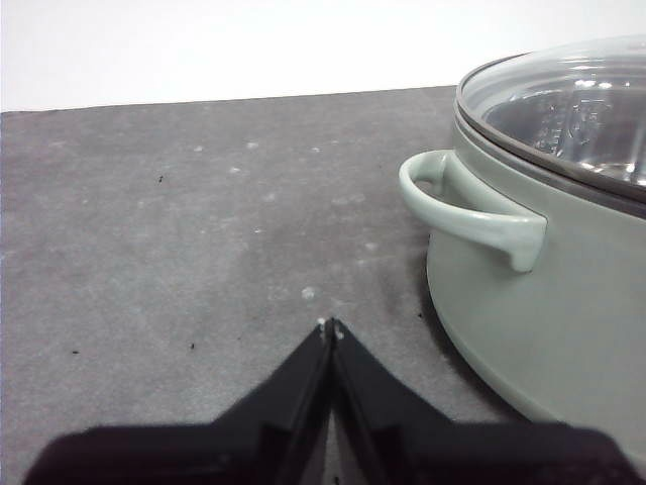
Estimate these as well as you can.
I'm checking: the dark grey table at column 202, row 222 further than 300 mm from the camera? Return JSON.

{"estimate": true}

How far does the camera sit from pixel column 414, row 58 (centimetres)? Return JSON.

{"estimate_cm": 71.3}

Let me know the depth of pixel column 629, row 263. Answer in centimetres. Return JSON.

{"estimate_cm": 15.3}

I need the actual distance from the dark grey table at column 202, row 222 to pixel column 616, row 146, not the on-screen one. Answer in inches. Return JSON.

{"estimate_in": 12.8}

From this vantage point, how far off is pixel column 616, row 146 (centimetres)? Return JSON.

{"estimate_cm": 31.0}

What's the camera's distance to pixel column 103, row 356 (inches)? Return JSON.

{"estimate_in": 11.0}

